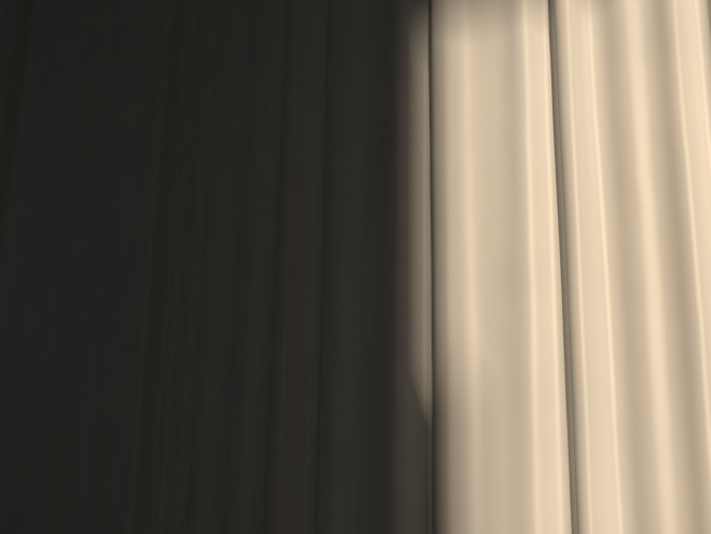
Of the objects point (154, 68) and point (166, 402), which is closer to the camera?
point (166, 402)

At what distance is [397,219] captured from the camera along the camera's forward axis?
428 centimetres

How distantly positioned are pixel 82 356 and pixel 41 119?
5.05ft

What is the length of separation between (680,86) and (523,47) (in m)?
0.76

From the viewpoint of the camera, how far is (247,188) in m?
4.75

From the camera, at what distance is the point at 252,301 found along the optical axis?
449cm

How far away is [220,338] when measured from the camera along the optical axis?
4540mm

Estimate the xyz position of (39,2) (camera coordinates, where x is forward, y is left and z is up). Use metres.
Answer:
(6.11, 1.85, 1.51)

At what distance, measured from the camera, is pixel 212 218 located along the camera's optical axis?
4.79 m

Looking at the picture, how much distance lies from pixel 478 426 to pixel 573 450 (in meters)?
0.42

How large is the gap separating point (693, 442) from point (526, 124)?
5.16 ft

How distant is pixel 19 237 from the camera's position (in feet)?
17.8

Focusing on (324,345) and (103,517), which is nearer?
(324,345)

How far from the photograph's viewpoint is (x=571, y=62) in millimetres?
4119

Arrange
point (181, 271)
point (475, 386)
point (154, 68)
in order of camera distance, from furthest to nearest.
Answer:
point (154, 68)
point (181, 271)
point (475, 386)

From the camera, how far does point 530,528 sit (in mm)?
3460

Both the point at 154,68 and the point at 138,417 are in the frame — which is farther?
the point at 154,68

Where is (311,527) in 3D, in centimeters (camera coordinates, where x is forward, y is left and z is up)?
(401, 20, -112)

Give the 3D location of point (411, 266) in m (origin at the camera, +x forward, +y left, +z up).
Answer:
(4.20, -0.25, 0.00)

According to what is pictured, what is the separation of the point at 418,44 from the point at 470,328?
149 centimetres

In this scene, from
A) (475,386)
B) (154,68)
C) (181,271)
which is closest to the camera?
(475,386)

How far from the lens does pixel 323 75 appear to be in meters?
4.92

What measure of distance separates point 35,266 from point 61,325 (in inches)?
17.3
